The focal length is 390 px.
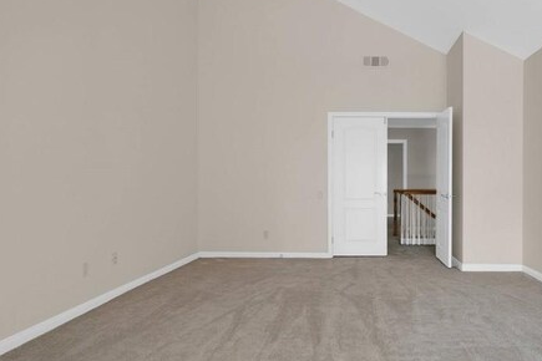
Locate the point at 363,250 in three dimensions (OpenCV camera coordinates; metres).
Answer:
(1.41, 1.07, 5.75)

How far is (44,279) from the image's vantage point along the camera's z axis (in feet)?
10.1

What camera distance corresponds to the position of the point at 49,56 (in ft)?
10.3

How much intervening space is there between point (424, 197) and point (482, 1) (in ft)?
12.2

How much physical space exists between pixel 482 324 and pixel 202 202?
4.15 meters

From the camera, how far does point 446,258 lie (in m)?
4.87

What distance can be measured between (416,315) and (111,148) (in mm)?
3181

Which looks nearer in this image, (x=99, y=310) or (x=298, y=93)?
(x=99, y=310)

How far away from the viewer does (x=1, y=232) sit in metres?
2.74

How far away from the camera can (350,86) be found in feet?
18.7

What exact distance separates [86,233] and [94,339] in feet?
3.32

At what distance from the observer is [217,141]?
19.4 feet

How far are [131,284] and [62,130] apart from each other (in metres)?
1.75

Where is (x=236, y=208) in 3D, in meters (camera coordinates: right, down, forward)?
(-0.50, 0.42, 5.85)

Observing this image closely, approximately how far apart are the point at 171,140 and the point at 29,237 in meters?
2.40

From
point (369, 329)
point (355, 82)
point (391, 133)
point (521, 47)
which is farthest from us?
point (391, 133)

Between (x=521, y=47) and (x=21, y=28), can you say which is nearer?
(x=21, y=28)

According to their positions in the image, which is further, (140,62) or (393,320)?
(140,62)

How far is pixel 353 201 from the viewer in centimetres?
579

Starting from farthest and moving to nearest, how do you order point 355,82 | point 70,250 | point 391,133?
point 391,133 → point 355,82 → point 70,250

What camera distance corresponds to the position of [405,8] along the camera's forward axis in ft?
16.2

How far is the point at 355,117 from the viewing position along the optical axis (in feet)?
18.9

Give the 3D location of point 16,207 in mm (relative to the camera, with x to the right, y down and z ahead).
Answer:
(-1724, 189, 2855)
